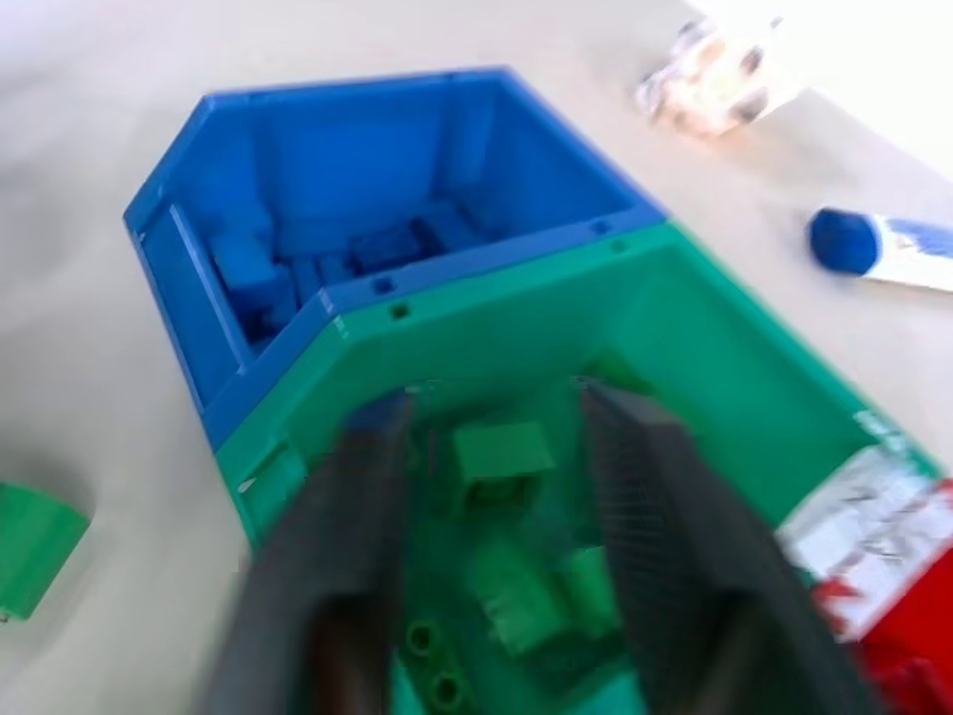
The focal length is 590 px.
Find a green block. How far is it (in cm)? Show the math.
Location: (504, 461)
Edges: (455, 469), (553, 463)
Span in pixels = √((553 - 455)² + (469 - 463)²) = 98 px
True span ≈ 3.3 cm
Distance = focal length · true span / span in pixels = 590 · 3.3 / 98 = 19.9 cm
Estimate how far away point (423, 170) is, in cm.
28.6
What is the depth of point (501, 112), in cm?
27.9
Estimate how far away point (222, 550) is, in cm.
19.9
